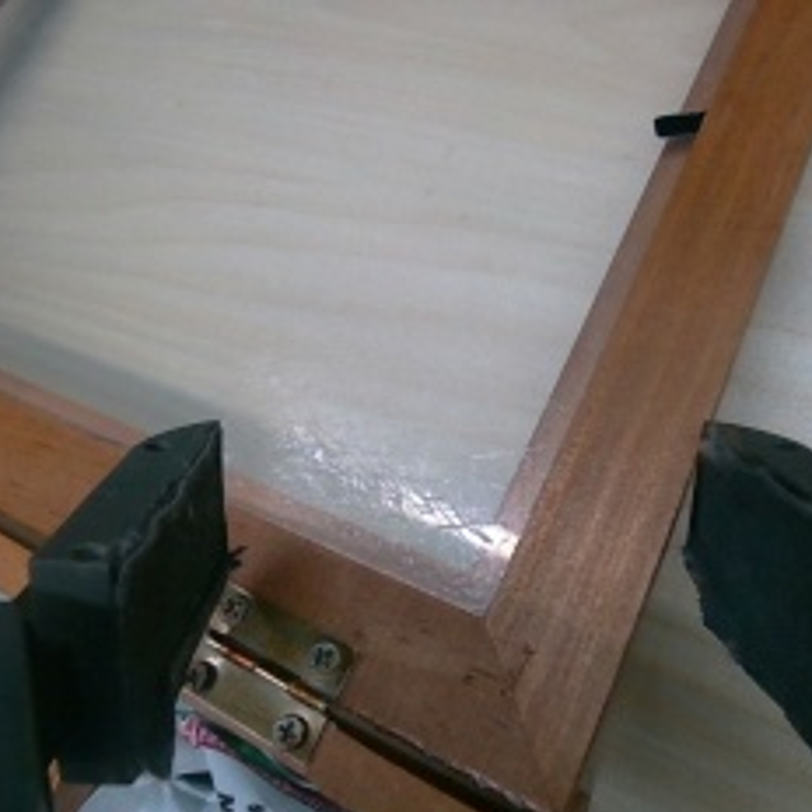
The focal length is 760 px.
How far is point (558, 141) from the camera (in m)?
0.173
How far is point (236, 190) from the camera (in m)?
0.201
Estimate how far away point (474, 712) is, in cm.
9.2
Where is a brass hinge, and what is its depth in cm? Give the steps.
Position in the image: (271, 670)
Edge pixels: (239, 733), (297, 618)
Apparent size = √((297 - 239)² + (733 - 618)²) = 129 px
Physical size ≈ 1.6 cm
Depth = focal length · physical size / apparent size = 760 · 1.6 / 129 = 9.4 cm
